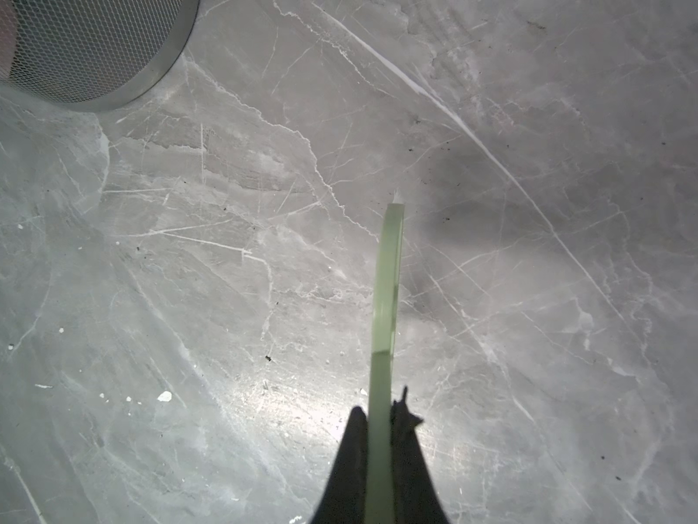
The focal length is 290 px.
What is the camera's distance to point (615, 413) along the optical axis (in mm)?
202

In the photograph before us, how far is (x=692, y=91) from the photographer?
193mm

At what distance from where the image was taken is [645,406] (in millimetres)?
198

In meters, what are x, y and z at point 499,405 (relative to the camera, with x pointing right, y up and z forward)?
(0.115, -0.102, 0.219)

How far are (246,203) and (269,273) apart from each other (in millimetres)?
61

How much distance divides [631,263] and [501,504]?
0.195 meters

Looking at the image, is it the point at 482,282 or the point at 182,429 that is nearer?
the point at 482,282

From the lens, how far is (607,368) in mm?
203

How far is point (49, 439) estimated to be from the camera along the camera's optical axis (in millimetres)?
298

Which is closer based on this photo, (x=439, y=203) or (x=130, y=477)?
(x=439, y=203)

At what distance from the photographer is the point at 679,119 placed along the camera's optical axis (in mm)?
195

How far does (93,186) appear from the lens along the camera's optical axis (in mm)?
293

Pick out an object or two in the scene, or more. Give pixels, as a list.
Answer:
- pale green brush (388,280)

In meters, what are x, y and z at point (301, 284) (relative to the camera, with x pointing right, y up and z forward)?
(-0.038, -0.017, 0.251)

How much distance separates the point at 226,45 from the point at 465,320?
0.999 feet

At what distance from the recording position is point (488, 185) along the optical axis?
221 mm
